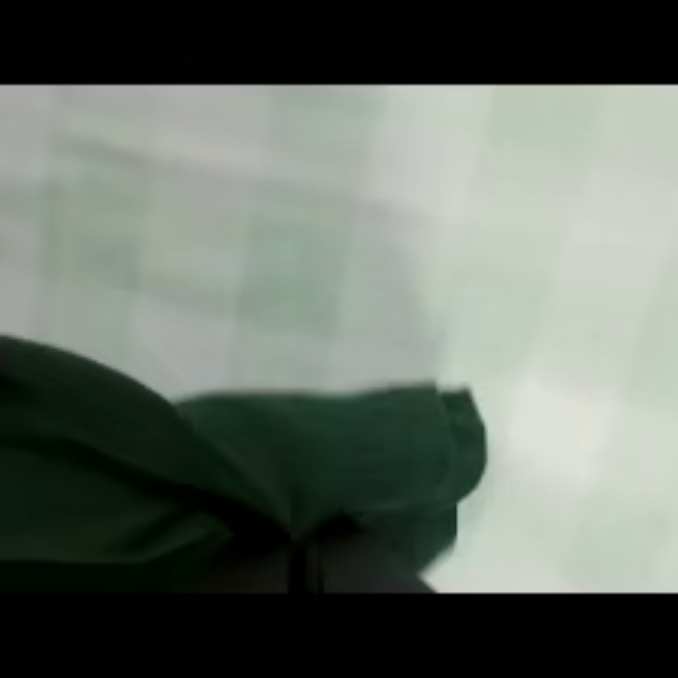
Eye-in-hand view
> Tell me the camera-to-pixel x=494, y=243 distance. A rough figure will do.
28 centimetres
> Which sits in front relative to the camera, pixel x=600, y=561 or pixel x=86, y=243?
Pixel x=86, y=243
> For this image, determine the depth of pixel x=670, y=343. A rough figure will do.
29 centimetres
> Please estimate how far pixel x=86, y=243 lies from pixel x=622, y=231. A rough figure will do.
21 centimetres
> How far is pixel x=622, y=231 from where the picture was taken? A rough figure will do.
27 centimetres
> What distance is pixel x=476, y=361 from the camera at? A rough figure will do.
29 centimetres
